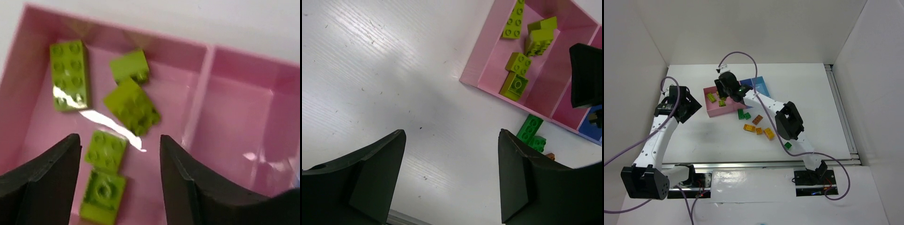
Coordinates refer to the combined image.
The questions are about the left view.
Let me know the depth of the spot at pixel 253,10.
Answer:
Roughly 0.277 metres.
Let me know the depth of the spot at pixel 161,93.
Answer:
Roughly 0.267 metres.
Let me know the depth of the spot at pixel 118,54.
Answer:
Roughly 0.273 metres.
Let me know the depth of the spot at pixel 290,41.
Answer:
Roughly 0.273 metres.
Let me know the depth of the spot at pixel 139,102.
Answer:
Roughly 0.238 metres.
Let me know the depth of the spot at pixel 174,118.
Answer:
Roughly 0.264 metres.
